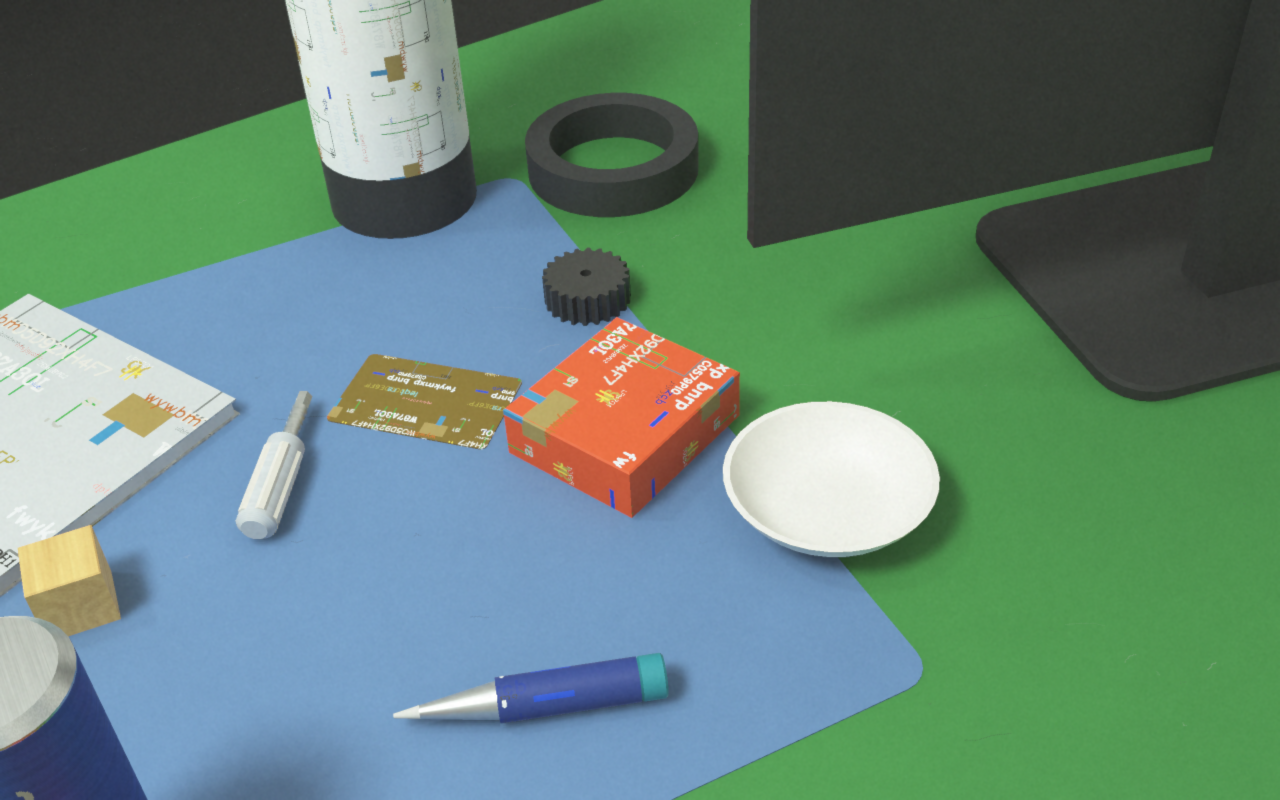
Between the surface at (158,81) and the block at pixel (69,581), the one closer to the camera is the block at pixel (69,581).
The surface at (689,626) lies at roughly 0.592m from the camera.
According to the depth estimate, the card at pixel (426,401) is 0.707m from the camera.
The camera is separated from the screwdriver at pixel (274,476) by 0.644m.
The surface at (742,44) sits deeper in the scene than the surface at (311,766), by 0.436m.
